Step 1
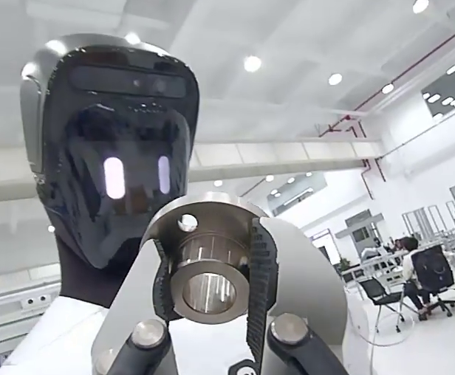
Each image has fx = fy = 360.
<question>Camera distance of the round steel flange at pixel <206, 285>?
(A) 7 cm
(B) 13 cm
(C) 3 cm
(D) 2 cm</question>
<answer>B</answer>
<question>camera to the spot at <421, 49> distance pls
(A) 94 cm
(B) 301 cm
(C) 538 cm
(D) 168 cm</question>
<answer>C</answer>
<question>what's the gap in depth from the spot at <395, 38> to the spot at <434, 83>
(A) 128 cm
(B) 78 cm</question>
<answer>B</answer>
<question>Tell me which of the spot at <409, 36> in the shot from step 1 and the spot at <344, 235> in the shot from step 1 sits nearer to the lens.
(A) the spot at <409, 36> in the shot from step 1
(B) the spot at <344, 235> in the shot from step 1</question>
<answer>A</answer>
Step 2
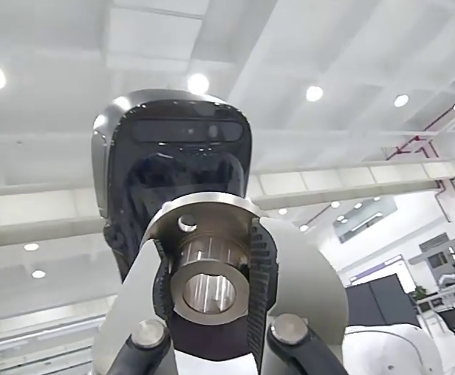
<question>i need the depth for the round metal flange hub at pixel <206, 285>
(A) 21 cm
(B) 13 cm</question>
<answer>B</answer>
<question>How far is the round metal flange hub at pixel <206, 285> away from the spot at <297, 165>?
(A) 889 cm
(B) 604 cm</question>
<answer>B</answer>
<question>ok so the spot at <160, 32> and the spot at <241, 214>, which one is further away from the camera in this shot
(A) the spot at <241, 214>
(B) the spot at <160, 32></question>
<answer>B</answer>
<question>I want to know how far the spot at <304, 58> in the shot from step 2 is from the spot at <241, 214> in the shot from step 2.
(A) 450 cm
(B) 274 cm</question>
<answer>A</answer>
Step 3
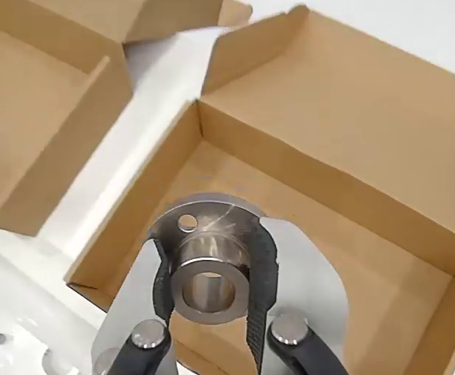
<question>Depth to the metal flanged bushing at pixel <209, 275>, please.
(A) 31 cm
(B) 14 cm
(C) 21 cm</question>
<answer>B</answer>
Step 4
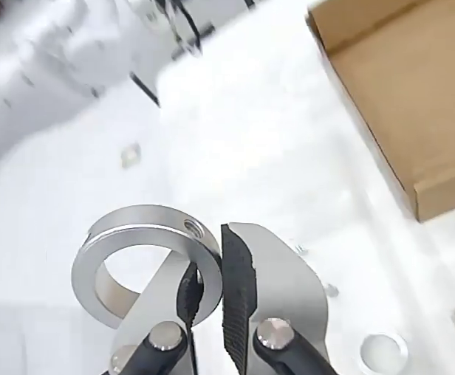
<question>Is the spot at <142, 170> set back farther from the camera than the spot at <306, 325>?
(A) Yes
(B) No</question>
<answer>A</answer>
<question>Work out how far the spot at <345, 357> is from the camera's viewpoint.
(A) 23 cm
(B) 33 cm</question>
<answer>B</answer>
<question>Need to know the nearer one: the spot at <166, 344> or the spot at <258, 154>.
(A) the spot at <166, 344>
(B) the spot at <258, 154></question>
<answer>A</answer>
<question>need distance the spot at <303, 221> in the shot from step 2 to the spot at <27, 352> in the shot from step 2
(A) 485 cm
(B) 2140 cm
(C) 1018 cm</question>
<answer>A</answer>
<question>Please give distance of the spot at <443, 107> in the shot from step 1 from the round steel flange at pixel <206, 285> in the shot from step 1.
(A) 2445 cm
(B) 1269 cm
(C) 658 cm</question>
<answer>C</answer>
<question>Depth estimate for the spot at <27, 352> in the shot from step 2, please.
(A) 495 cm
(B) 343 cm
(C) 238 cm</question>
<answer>A</answer>
